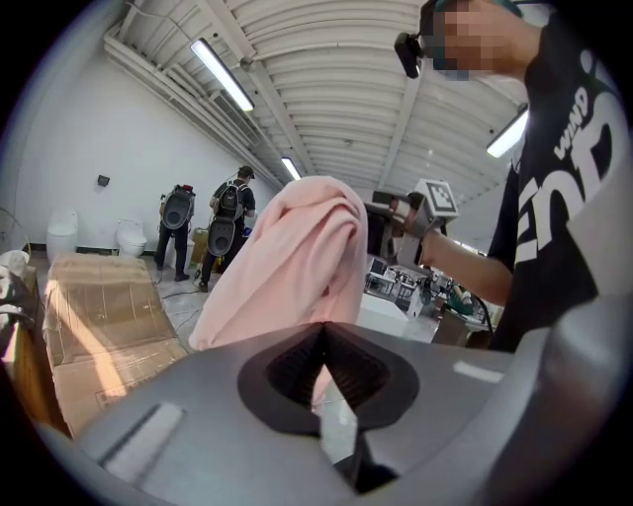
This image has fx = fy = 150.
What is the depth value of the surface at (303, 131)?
2.13 m
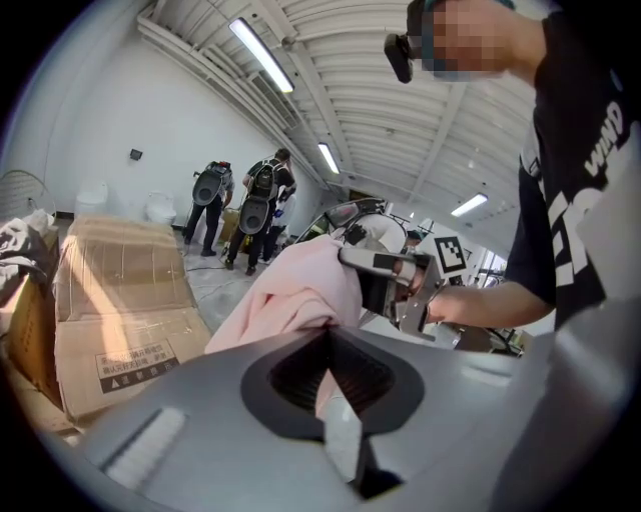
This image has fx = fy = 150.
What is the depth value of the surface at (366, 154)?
2.74 m
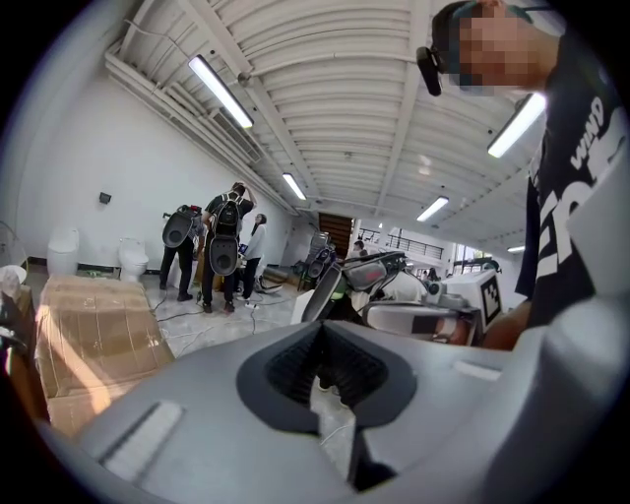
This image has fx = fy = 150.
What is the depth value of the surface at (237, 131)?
1.83 m
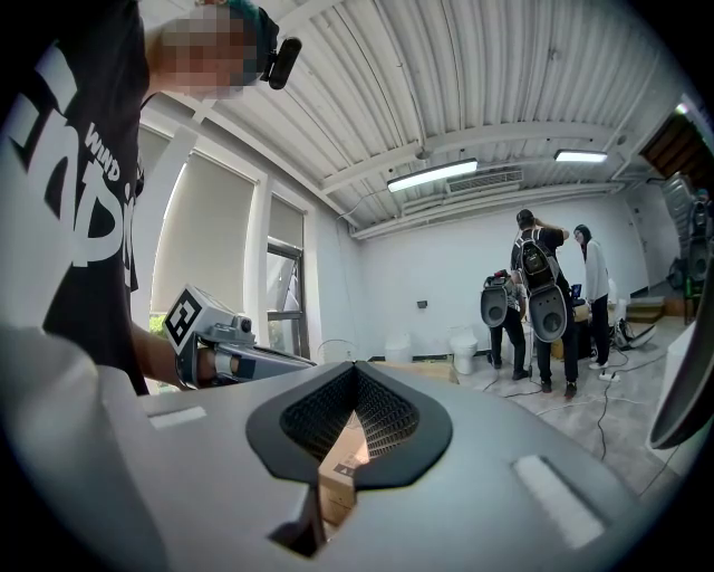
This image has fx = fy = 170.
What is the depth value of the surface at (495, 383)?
1.41 m
